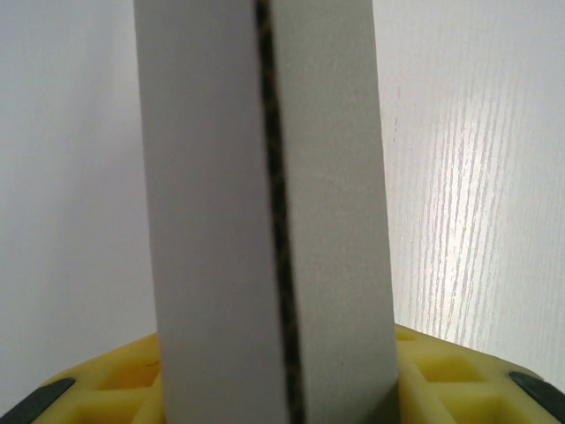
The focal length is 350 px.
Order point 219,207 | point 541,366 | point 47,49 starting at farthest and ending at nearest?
point 47,49, point 541,366, point 219,207

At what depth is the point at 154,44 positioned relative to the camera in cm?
6.2

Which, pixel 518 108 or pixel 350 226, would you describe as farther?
pixel 518 108

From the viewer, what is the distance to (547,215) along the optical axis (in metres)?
0.19

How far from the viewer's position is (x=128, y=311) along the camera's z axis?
193mm

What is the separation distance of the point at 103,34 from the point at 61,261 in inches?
5.55

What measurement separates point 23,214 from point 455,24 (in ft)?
0.93

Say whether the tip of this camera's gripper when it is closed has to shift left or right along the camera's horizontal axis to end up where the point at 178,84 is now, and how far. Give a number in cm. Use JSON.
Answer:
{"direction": "left", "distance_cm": 2.0}

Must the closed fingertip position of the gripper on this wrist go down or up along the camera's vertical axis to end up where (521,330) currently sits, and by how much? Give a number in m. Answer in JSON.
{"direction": "down", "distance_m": 0.030}

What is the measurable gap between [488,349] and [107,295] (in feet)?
0.70

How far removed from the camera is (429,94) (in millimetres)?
203

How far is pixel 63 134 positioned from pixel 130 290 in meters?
0.10

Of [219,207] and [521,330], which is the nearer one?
[219,207]

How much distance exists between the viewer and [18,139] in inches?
8.11

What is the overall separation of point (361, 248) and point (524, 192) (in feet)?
0.60

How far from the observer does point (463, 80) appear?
0.669ft

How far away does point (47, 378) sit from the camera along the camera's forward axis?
0.19m

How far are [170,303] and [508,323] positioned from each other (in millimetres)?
197

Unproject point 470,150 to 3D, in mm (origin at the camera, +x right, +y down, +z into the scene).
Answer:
(110, -35, 199)

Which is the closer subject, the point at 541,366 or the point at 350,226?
the point at 350,226

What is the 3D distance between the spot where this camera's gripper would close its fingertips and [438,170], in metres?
0.15

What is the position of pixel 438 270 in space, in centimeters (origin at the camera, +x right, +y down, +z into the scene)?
(8.8, 3.3, 19.1)

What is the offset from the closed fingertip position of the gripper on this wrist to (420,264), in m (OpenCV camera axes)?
(0.076, -0.005, 0.099)

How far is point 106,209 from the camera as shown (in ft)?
0.66

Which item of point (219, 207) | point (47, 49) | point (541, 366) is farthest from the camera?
point (47, 49)

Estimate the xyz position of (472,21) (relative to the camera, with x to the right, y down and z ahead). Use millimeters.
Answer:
(117, -116, 208)

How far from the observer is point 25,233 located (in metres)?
0.20
